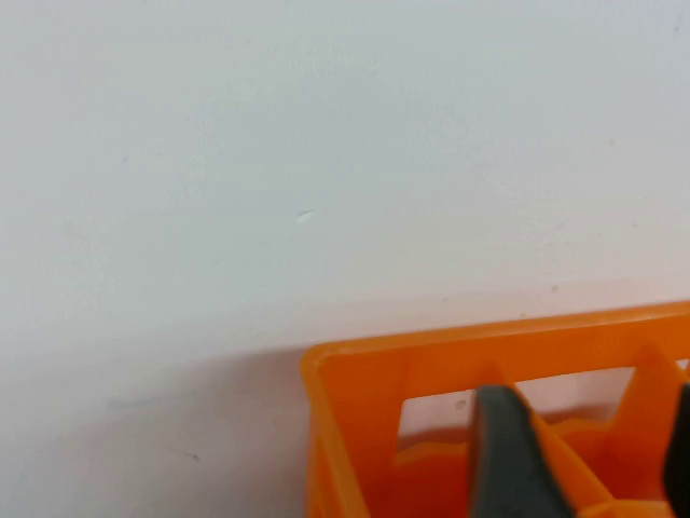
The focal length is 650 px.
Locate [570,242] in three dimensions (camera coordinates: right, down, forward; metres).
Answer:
(0.097, -0.011, 0.276)

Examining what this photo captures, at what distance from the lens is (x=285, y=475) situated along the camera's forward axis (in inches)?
12.47

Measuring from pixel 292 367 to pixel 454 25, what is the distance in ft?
0.49

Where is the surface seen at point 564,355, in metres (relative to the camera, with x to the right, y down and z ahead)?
(0.092, 0.036, 0.268)

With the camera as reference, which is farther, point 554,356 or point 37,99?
point 554,356

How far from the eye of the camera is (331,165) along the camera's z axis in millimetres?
232

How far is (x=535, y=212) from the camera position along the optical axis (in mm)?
263

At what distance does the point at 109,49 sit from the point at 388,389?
0.15m

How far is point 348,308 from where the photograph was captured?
0.27 metres

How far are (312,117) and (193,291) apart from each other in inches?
3.19

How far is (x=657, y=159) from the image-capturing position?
26.2 centimetres

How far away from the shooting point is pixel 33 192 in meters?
0.21

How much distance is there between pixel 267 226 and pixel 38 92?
8.5cm

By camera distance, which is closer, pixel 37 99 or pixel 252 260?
pixel 37 99

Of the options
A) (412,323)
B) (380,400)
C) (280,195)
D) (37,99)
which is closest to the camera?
(37,99)

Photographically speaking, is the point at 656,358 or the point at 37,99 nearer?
the point at 37,99

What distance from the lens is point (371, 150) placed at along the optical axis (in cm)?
23.2

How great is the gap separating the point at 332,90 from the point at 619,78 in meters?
0.11

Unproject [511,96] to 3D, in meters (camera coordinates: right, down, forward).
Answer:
(0.061, -0.061, 0.233)

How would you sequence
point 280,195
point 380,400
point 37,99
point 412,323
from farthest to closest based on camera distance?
point 412,323
point 380,400
point 280,195
point 37,99

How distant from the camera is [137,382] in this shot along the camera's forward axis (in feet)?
0.87

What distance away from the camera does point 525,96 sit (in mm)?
234

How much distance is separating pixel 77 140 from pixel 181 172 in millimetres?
33
